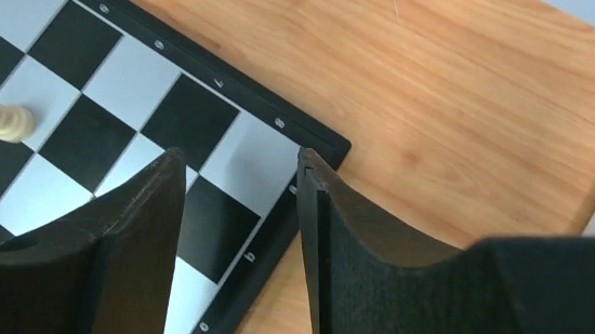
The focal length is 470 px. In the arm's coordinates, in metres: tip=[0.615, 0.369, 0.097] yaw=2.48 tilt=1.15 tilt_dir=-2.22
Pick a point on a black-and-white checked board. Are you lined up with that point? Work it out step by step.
Black-and-white checked board: at (5, 29)
Where the gripper would land if lowered vertically: (248, 176)
Gap right in the image ~ -0.111 m
Gap up in the image ~ 0.067 m
Image right, in the arm's axes = (cos(yaw), sin(yaw)) = (cos(2.48), sin(2.48)) = (-0.789, 0.614)
Image up, in the arm's axes = (-sin(yaw), cos(yaw)) = (-0.614, -0.789)
Move = gap right * image right + gap up * image up = -0.111 * (-0.789, 0.614) + 0.067 * (-0.614, -0.789) = (0.046, -0.121) m
Goal = tip + move = (0.615, 0.369) + (0.046, -0.121) = (0.661, 0.248) m
Distance to move = sqrt(0.046**2 + (-0.121)**2) = 0.129 m
Lined up (within 0.02 m)? 0.129 >= 0.02, so no
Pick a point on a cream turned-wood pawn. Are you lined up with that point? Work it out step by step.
Cream turned-wood pawn: at (3, 119)
Where the gripper would land if lowered vertically: (248, 176)
Gap right in the image ~ -0.097 m
Gap up in the image ~ 0.021 m
Image right, in the arm's axes = (cos(yaw), sin(yaw)) = (cos(2.48), sin(2.48)) = (-0.789, 0.614)
Image up, in the arm's axes = (-sin(yaw), cos(yaw)) = (-0.614, -0.789)
Move = gap right * image right + gap up * image up = -0.097 * (-0.789, 0.614) + 0.021 * (-0.614, -0.789) = (0.064, -0.076) m
Goal = tip + move = (0.615, 0.369) + (0.064, -0.076) = (0.679, 0.293) m
Distance to move = sqrt(0.064**2 + (-0.076)**2) = 0.099 m
Lined up (within 0.02 m)? 0.099 >= 0.02, so no
